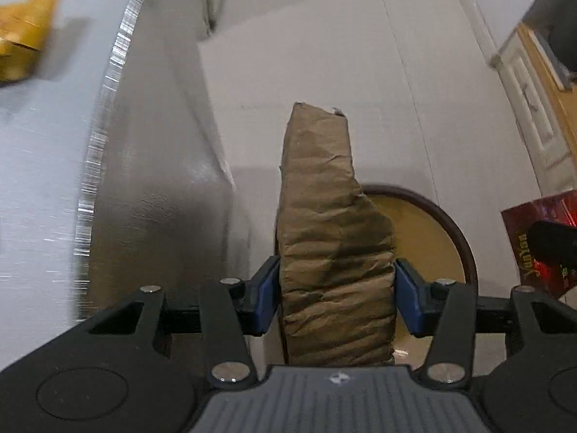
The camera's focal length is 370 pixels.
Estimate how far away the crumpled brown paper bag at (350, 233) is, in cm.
13.8
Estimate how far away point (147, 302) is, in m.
0.084
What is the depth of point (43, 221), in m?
0.150
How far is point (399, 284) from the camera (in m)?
0.130
